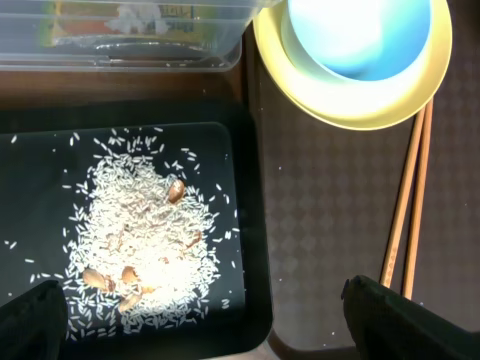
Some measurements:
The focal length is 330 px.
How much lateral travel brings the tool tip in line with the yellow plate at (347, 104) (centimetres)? right by 13.1 cm
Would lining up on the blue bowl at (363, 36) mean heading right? yep
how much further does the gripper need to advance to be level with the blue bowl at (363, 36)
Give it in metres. 0.257 m
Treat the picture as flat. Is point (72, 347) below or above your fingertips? below
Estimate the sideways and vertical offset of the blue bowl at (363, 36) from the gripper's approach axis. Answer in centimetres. right by 14.9 cm; up by 6.1 cm
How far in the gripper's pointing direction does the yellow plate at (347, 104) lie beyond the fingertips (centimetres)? 22.1 cm
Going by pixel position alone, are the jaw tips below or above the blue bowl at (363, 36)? below
